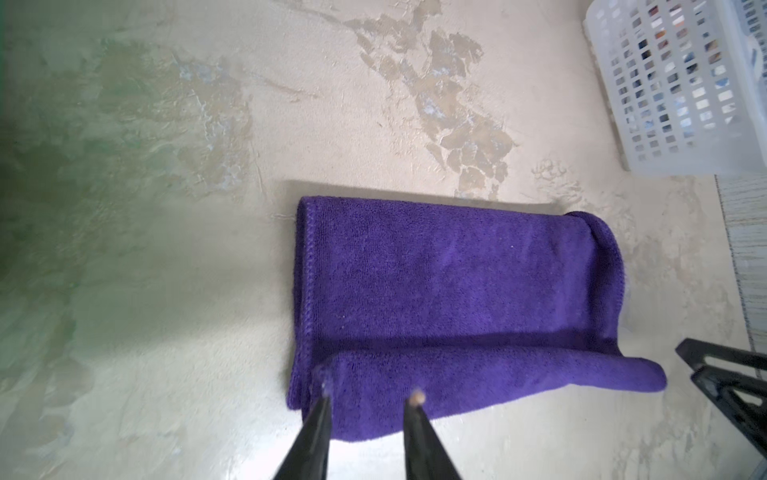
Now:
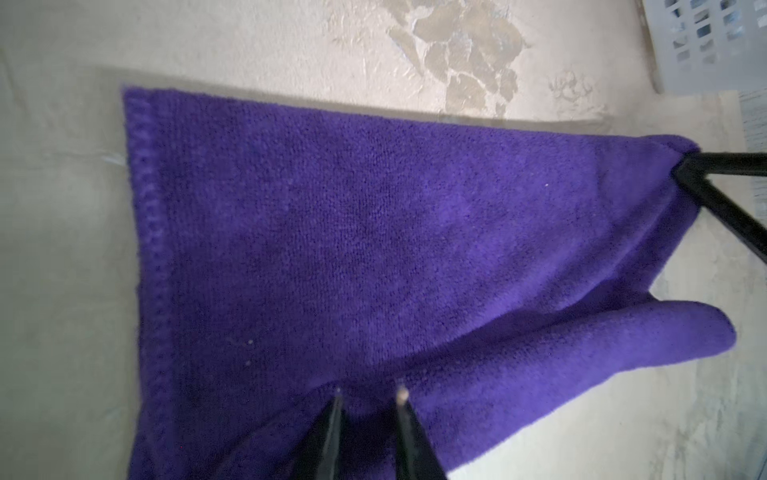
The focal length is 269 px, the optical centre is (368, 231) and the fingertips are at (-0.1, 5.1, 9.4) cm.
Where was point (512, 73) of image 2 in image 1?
[504, 164]
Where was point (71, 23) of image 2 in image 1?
[283, 156]
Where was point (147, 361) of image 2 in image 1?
[303, 320]
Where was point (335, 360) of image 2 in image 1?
[383, 332]
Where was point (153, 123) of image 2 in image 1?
[315, 212]
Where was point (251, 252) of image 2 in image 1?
[345, 271]
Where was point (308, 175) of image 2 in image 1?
[374, 233]
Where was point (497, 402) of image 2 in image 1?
[483, 379]
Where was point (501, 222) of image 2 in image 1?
[481, 267]
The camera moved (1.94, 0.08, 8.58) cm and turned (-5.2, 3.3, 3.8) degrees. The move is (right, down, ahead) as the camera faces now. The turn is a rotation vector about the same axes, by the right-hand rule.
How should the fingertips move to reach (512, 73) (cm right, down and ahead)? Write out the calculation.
In image 1: (504, 164)
Lens distortion: small
With the camera's turn undone = (504, 164) rotated by (5.2, -3.3, -3.8) degrees = (483, 131)
Parallax in y = 131 - 73 = 58 px
Pixels from centre = 131 - 231 = -100 px
Depth = (focal length × move down - pixels from centre × move ahead) / parallax = (269 × 0.08 - (-100) × 8.58) / 58 = (21.52 - (-858)) / 58 = 879.52 / 58 = 15.2 cm
Right of the camera ≈ 8.2 cm
Down from the camera ≈ -8.4 cm
From the fingertips = (right, down, depth) - fingertips = (8.2, -8.4, 15.2) - (-0.1, 5.1, 9.4) = (8.3, -13.5, 5.8) cm
Between the fingers? no
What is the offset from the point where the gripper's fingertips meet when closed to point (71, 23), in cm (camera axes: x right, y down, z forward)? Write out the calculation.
In image 1: (283, 156)
Lens distortion: small
With the camera's turn undone = (283, 156) rotated by (5.2, -3.3, -3.8) degrees = (257, 134)
Parallax in x = 257 - 71 = 186 px
Pixels from centre = 257 - 368 = -111 px
Depth = (focal length × move right - pixels from centre × move ahead) / parallax = (269 × 1.94 - (-111) × 8.58) / 186 = (521.86 - (-952.38)) / 186 = 1474.24 / 186 = 7.9 cm
Right of the camera ≈ -8.8 cm
Down from the camera ≈ -5.8 cm
From the fingertips = (right, down, depth) - fingertips = (-8.8, -5.8, 7.9) - (-0.1, 5.1, 9.4) = (-8.7, -10.9, -1.5) cm
Between the fingers? no
